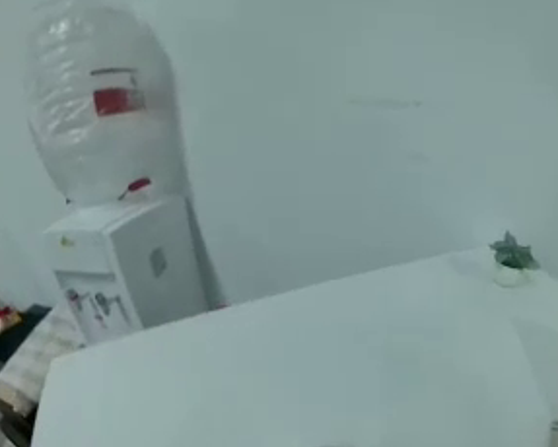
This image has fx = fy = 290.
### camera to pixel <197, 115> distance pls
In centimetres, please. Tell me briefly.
From the viewpoint of this photo, pixel <197, 115> is 76.7 cm away.

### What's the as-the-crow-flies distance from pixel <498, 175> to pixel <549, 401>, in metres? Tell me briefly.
The distance separating pixel <498, 175> and pixel <549, 401> is roughly 0.529 m.

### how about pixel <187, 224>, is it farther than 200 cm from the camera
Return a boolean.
false

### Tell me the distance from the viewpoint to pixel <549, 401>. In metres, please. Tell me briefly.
Seen from the camera, pixel <549, 401> lies at a depth of 0.183 m.

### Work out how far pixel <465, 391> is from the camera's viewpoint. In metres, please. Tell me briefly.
Looking through the camera, pixel <465, 391> is about 0.225 m away.

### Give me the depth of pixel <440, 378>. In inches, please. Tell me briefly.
In camera coordinates, pixel <440, 378> has a depth of 9.8 in.

